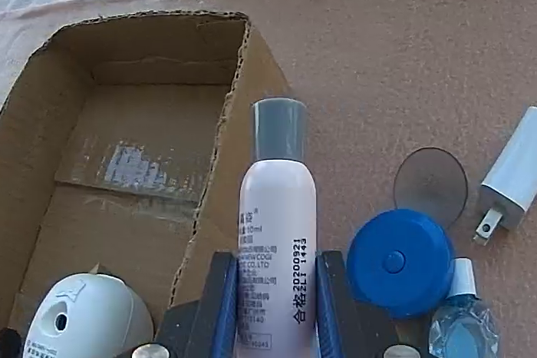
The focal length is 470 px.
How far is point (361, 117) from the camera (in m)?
0.26
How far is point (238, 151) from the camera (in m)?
0.21
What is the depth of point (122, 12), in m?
0.37
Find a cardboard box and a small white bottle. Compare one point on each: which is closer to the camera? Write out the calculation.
Cardboard box: at (117, 152), depth: about 29.3 cm
Small white bottle: at (275, 339), depth: about 10.0 cm
Compare the depths: 10.0 < 29.3
Closer to the camera: small white bottle
